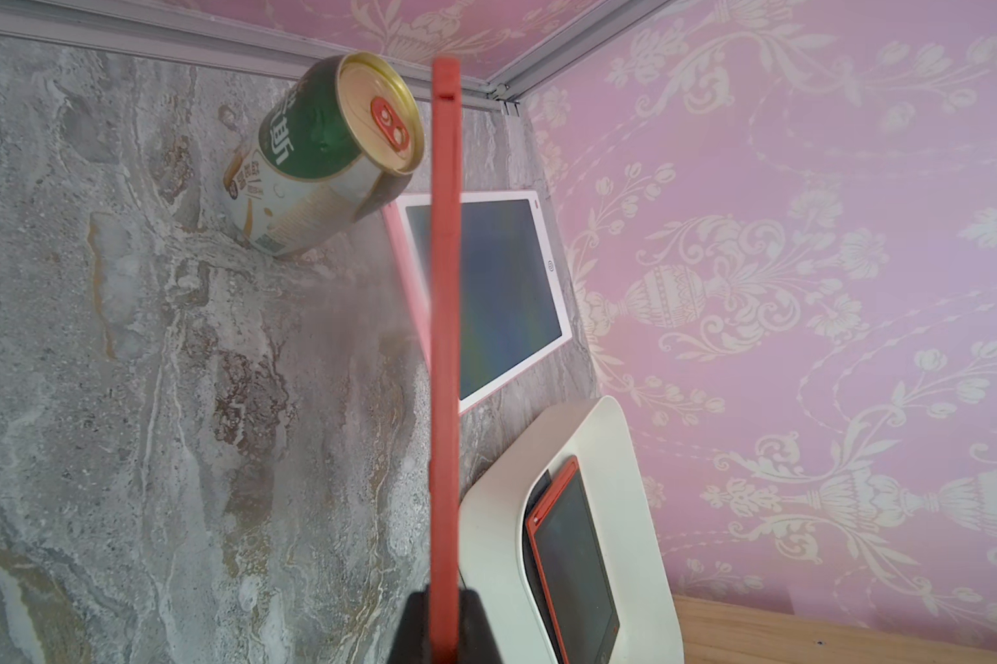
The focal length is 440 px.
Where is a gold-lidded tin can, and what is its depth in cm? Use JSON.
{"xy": [331, 155], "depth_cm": 19.4}
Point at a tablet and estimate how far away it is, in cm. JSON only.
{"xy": [512, 309], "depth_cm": 48.5}
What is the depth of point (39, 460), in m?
0.186
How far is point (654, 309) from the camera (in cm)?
60.4
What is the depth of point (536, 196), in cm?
56.6
